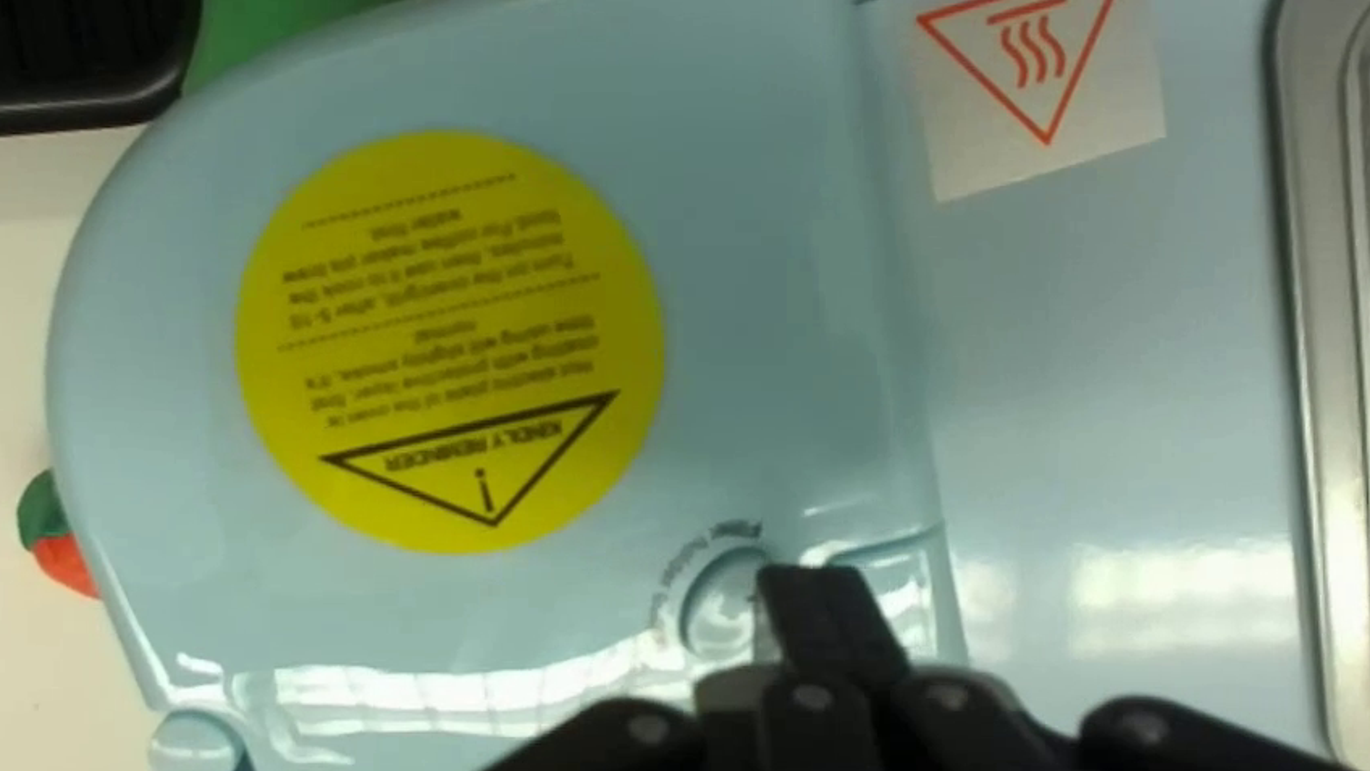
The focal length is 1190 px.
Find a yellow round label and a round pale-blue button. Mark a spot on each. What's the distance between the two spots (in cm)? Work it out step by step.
Yellow round label: at (453, 337), depth ≈ 17.9 cm
Round pale-blue button: at (721, 610), depth ≈ 19.4 cm
Difference in the image plane ≈ 6.0 cm
Depth difference = 19.4 − 17.9 = 1.5 cm
Total distance = √(difference in the image plane² + depth difference²) = √(6.0² + 1.5²) = 6.2 cm
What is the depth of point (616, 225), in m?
0.174
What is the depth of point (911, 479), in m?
0.190
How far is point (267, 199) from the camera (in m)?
0.172
